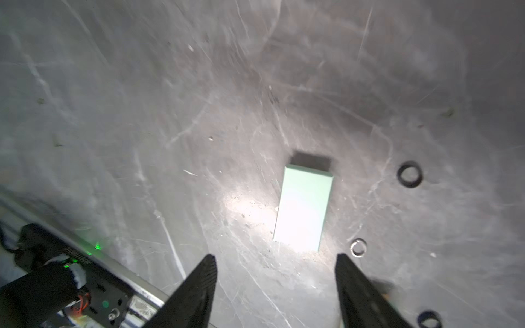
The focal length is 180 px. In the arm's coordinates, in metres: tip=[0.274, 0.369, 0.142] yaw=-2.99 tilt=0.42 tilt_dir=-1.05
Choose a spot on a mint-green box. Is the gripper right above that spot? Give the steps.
Mint-green box: pixel (304, 207)
Spot straight below the gripper: (286, 203)
Gap right in the picture: about 0.019 m
Gap up in the picture: about -0.003 m
Picture right, in the arm's axes = (cos(yaw), sin(yaw)) = (cos(-2.99), sin(-2.99)) = (-0.989, -0.151)
Picture up, in the arm's axes = (-sin(yaw), cos(yaw)) = (0.151, -0.989)
Move = gap right * picture right + gap up * picture up = 0.019 * (-0.989, -0.151) + (-0.003) * (0.151, -0.989) = (-0.019, 0.000) m
Target = tip + move = (0.274, 0.369) + (-0.019, 0.000) = (0.255, 0.369) m
Length of the move = sqrt((-0.019)^2 + 0.000^2) = 0.019 m
Lined up (within 0.02 m)? 0.019 < 0.02, so yes
